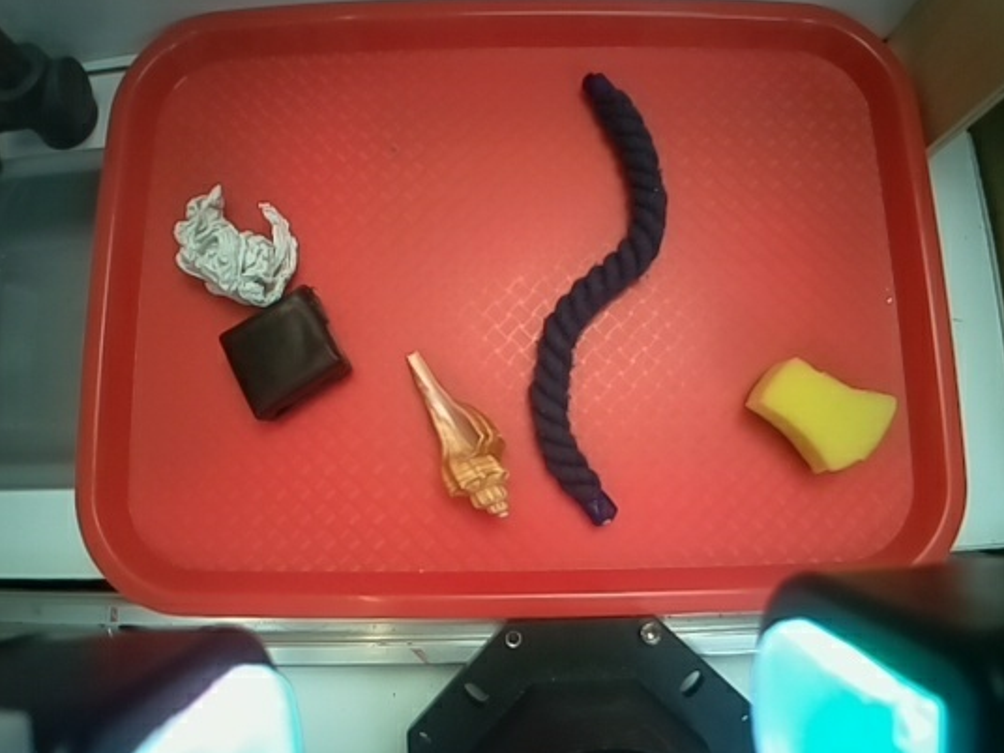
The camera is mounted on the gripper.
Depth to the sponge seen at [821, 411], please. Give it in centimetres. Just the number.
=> 26.4
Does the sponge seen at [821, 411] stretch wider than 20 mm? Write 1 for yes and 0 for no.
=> 1
